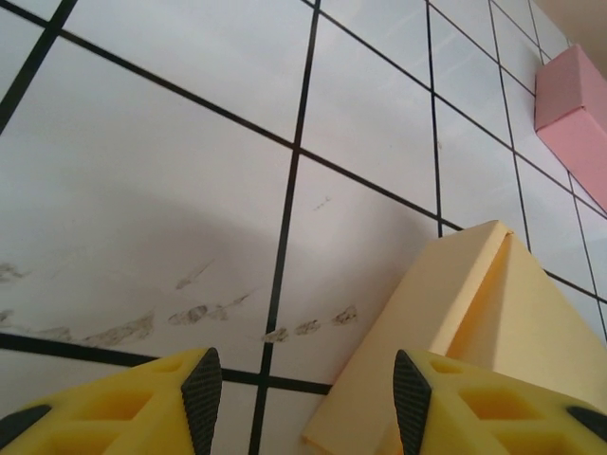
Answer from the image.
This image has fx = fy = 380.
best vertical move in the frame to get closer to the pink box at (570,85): up
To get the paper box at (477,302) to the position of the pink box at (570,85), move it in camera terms 0.19 metres right, 0.16 metres up and 0.21 metres forward.
